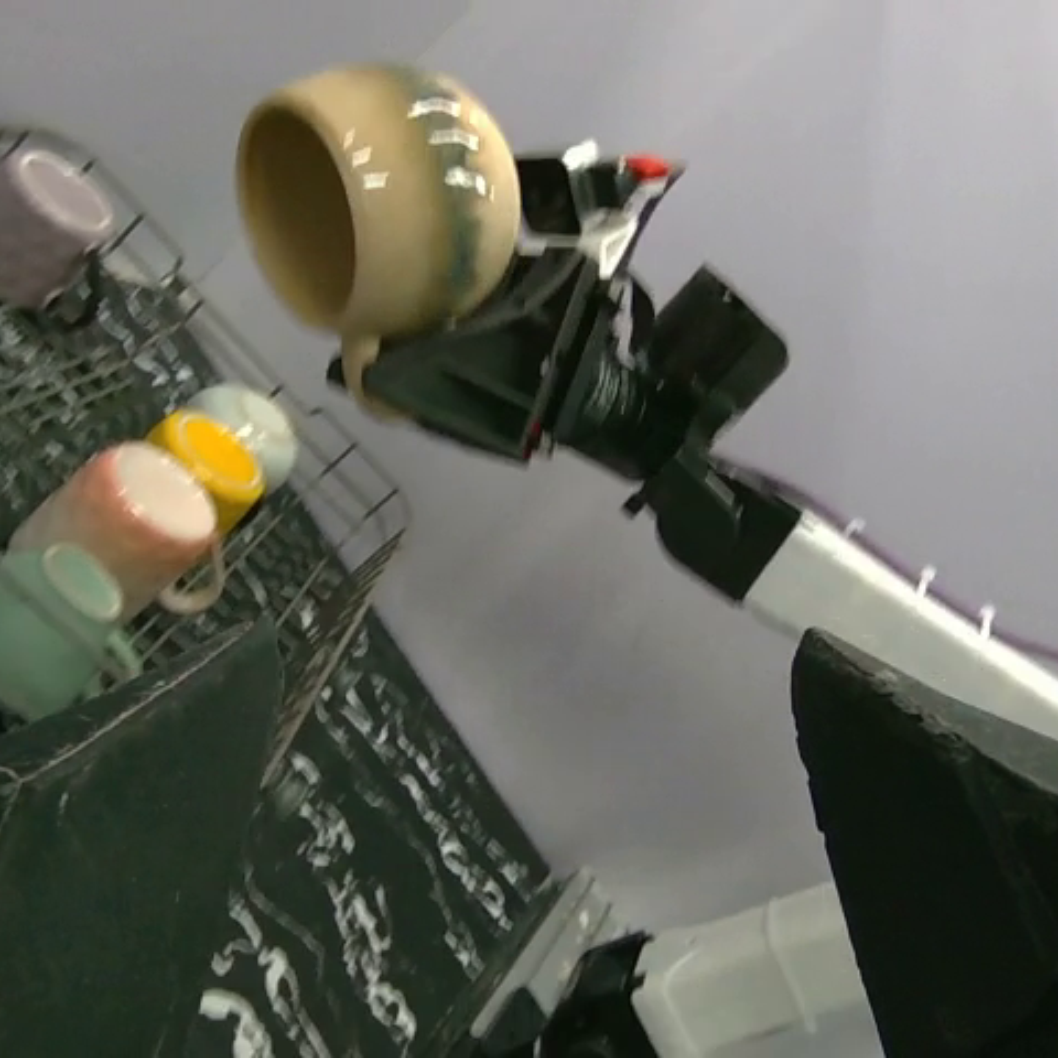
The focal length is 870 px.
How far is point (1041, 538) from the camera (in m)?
0.677
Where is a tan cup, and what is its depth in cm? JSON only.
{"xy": [373, 170], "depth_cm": 28.8}
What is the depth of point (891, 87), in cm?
69.4
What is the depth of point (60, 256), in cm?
64.4
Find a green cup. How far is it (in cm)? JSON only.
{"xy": [31, 638], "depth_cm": 42.6}
